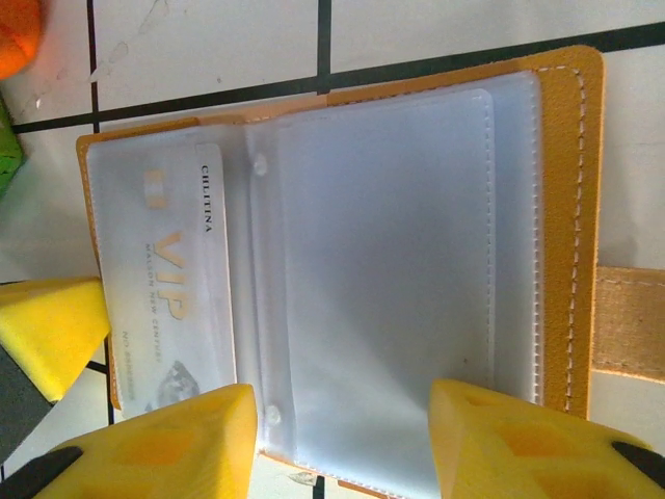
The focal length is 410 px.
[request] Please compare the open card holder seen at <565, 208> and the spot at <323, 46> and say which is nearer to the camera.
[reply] the open card holder seen at <565, 208>
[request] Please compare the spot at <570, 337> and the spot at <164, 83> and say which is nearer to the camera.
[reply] the spot at <570, 337>
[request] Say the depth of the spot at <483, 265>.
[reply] 0.084 m
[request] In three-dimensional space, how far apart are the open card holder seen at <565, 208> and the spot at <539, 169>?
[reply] 0.009 m
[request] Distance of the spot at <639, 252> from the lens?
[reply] 0.078 m
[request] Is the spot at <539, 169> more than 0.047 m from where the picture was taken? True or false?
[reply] true
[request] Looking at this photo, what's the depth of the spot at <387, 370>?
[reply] 0.097 m
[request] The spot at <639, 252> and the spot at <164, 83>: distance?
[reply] 0.139 m
